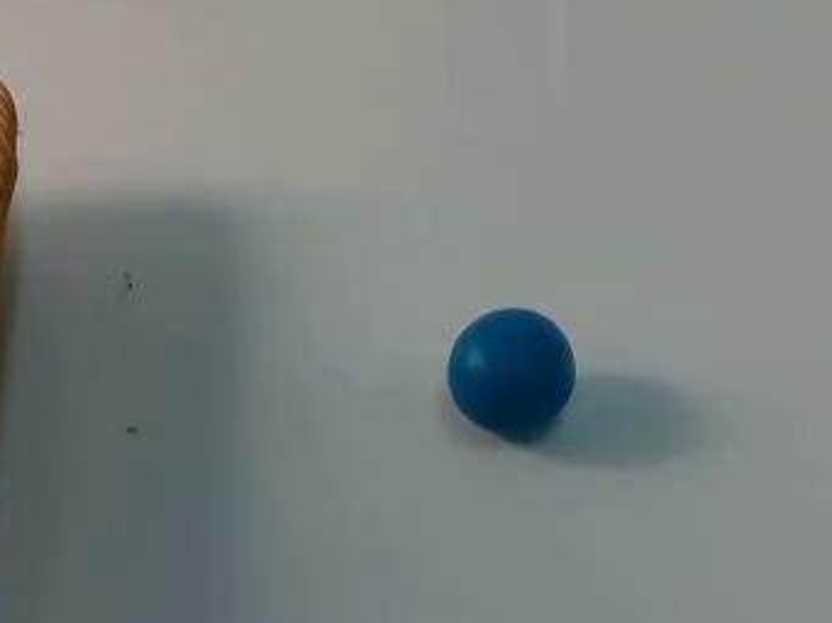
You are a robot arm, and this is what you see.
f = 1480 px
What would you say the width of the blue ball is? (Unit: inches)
1.8 in
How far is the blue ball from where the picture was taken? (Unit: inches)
20.0 in
